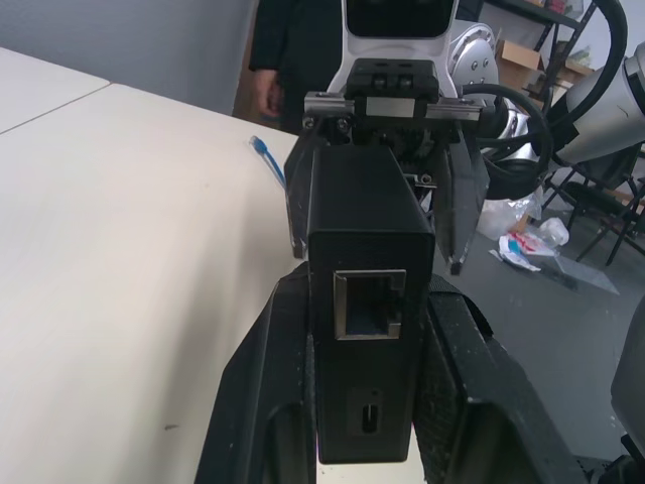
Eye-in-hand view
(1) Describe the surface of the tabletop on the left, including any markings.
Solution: It is smooth and white, with a thin dark seam line and a small dark mark on it.
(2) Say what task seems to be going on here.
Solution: Robot grippers seem to be holding or handing over a black device with a port, perhaps so that a cable can be plugged into it.
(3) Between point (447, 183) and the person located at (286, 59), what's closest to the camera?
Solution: point (447, 183)
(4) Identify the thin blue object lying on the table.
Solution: It looks like the end of a blue network cable with its plug.
